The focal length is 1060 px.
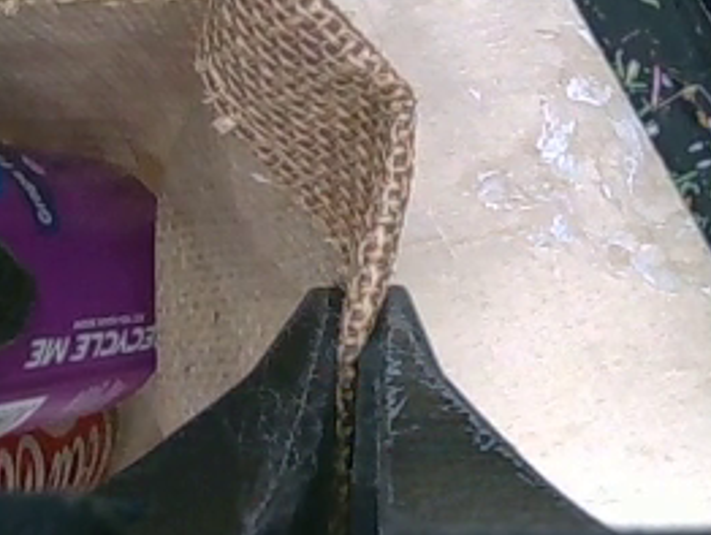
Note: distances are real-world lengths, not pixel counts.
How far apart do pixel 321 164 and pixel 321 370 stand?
5.6cm

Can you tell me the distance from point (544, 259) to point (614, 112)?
5.2 cm

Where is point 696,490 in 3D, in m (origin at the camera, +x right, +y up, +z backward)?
(0.108, -0.070, -0.337)

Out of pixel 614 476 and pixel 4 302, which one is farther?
pixel 614 476

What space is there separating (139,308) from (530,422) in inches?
5.54

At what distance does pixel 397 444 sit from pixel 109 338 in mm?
166

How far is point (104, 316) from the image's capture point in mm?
242

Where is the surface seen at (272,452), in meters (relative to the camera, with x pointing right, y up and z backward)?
(-0.007, -0.015, -0.091)

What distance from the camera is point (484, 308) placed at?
0.339 metres

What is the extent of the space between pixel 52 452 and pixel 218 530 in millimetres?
191

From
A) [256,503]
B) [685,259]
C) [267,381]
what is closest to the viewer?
[256,503]

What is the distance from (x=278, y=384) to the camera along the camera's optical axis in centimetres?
10.9

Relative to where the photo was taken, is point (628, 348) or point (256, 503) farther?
point (628, 348)

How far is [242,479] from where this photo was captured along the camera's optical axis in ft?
0.280

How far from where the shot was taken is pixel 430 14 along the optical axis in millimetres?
336

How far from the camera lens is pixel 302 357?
0.117m

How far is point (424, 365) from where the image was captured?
0.115 m

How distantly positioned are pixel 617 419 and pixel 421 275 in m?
0.077

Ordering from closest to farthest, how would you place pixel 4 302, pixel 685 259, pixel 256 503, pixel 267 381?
pixel 256 503, pixel 267 381, pixel 4 302, pixel 685 259

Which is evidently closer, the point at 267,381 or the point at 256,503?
the point at 256,503

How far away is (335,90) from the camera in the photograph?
0.495 feet

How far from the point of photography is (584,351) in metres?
0.338

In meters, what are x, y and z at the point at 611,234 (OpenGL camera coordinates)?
(0.082, 0.011, -0.335)
